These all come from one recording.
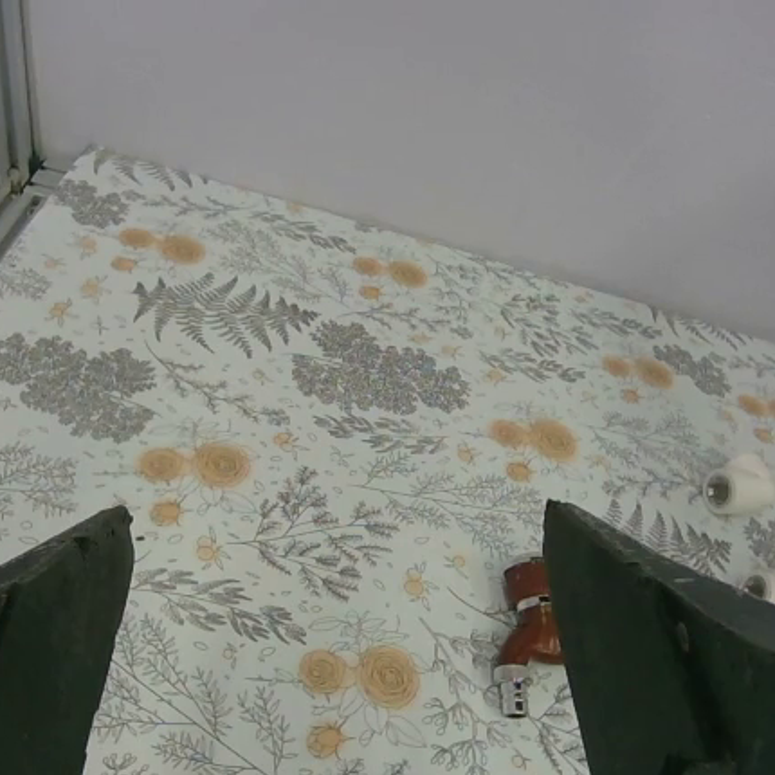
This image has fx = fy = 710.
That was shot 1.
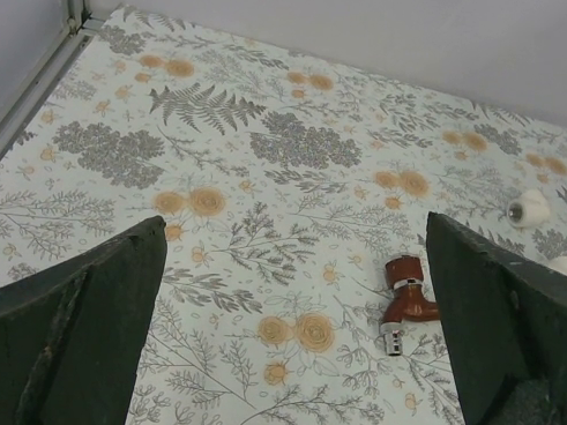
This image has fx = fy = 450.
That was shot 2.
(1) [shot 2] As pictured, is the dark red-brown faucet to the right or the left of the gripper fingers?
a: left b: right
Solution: b: right
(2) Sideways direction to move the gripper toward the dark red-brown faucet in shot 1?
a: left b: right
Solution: b: right
